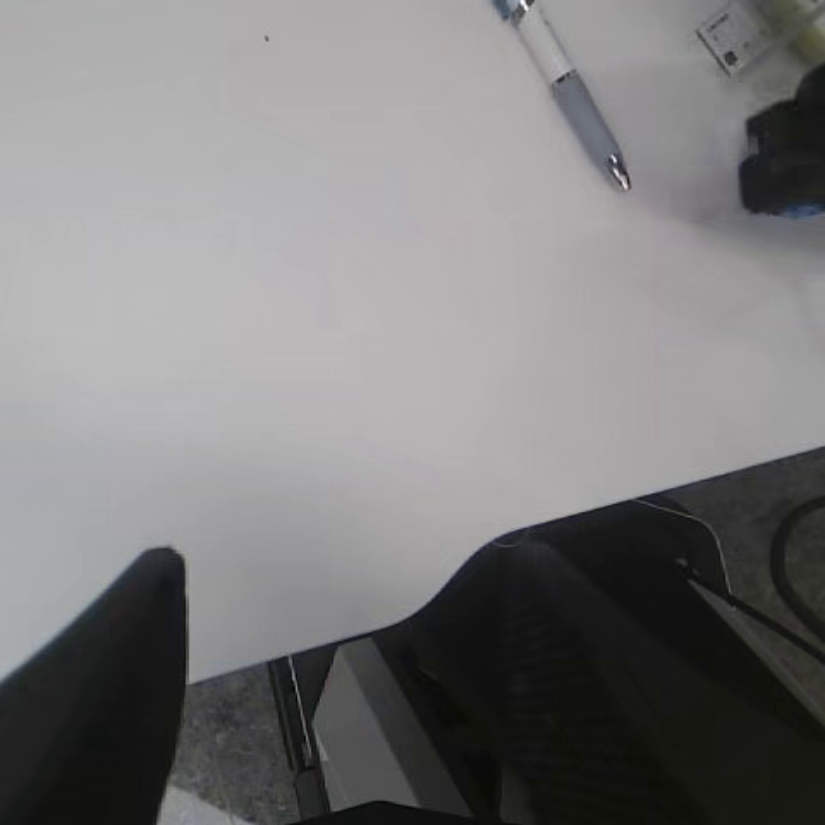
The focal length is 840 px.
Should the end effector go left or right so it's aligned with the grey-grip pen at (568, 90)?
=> right
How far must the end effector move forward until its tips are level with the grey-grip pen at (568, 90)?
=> about 28.3 cm
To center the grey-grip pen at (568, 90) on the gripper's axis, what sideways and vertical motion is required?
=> right 9.7 cm, up 6.0 cm
